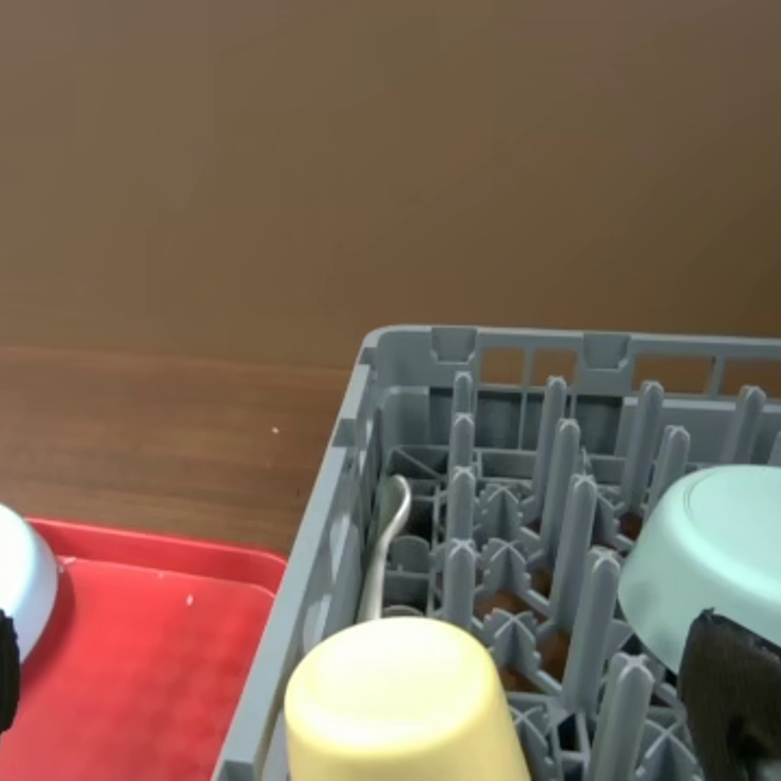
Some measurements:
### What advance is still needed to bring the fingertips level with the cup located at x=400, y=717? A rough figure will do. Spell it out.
forty-nine millimetres

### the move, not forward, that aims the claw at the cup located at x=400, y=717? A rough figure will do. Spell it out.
right: thirteen millimetres, down: seventy millimetres

